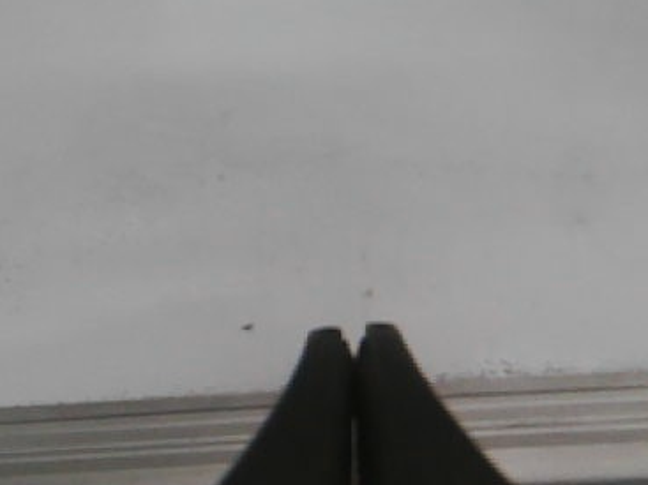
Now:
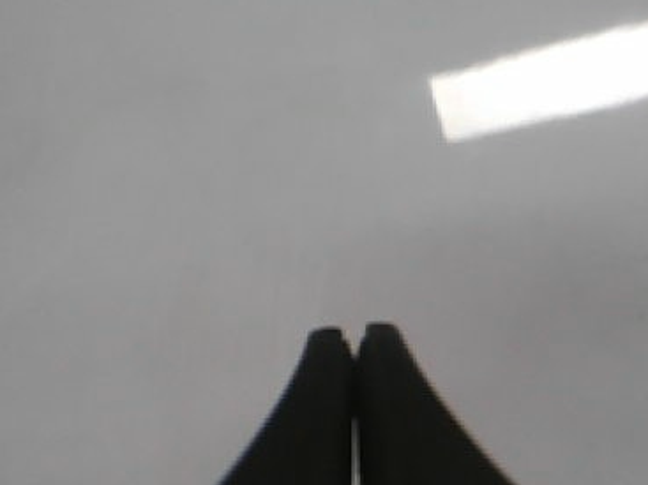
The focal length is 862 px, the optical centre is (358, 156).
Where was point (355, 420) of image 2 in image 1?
on the gripper
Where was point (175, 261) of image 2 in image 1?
out of view
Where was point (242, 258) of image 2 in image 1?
out of view
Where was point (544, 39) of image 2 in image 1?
out of view
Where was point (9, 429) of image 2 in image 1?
out of view
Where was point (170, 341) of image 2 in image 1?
out of view
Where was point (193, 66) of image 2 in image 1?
out of view
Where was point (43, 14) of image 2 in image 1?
out of view
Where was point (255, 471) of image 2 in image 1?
on the gripper
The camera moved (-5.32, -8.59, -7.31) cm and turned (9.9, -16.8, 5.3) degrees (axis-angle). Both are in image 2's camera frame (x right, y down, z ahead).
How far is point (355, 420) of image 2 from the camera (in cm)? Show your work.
Match in image 1: it moves with the camera, so can't triangulate
Depth by eye: about 9.2 cm
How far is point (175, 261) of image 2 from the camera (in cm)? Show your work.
Match in image 1: out of view, so can't triangulate
Depth by eye: about 32.4 cm
